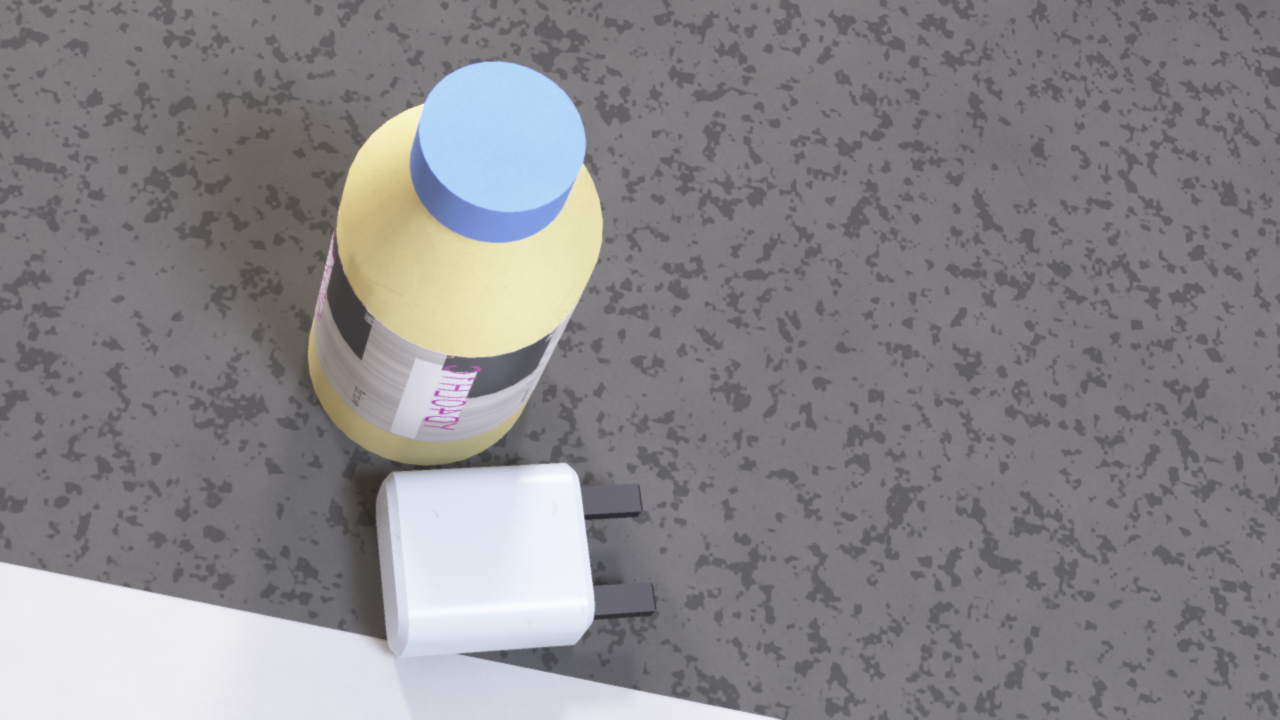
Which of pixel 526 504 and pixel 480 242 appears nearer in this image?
pixel 480 242

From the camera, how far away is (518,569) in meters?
0.45

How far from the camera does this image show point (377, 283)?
0.41 m

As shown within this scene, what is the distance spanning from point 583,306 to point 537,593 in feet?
0.26

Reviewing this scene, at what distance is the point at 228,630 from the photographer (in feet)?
1.49

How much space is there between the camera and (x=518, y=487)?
1.492ft

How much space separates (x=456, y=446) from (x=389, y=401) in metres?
0.03

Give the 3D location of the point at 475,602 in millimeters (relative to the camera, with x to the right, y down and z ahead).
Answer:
(-33, 49, 444)

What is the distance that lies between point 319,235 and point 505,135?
11.2 centimetres

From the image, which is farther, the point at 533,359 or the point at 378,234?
the point at 533,359

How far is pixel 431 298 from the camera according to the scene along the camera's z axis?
0.41 m

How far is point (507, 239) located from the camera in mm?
395

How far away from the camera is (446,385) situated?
43.3 centimetres

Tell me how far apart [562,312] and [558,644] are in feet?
0.26

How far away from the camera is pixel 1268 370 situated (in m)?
0.53

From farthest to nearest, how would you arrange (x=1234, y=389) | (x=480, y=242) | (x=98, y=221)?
(x=1234, y=389) > (x=98, y=221) > (x=480, y=242)

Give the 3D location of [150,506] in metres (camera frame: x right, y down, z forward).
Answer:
(-0.102, 0.031, 0.459)
